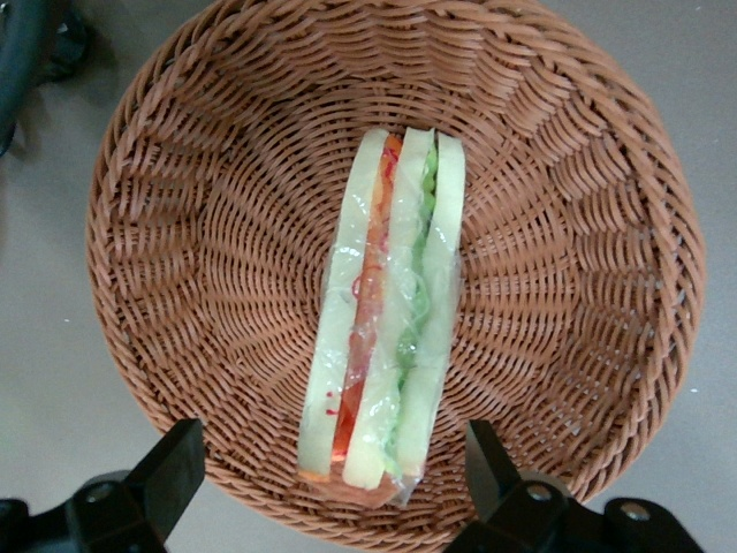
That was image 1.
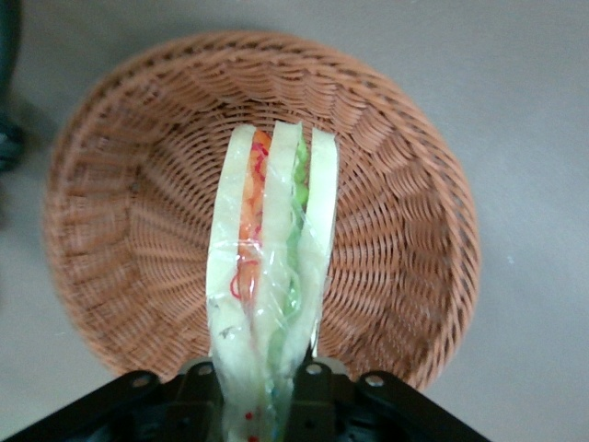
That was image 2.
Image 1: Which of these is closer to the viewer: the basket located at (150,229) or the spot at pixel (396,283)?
the spot at pixel (396,283)

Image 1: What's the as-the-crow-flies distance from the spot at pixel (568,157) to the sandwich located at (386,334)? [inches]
4.5 in

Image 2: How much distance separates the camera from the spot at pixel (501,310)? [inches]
11.0 in

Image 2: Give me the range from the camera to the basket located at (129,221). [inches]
11.2 in

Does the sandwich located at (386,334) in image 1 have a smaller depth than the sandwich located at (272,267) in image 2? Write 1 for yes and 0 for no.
0

